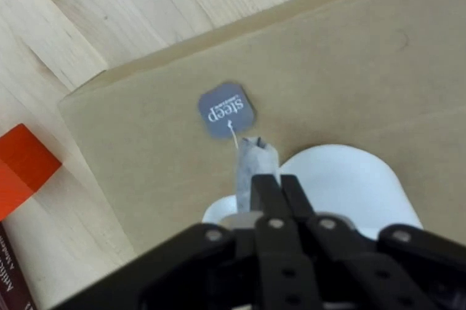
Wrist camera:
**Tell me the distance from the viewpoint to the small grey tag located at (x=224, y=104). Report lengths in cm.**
Somewhere near 25.7 cm.

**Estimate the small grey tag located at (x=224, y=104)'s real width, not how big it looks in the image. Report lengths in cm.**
My estimate is 2.8 cm.

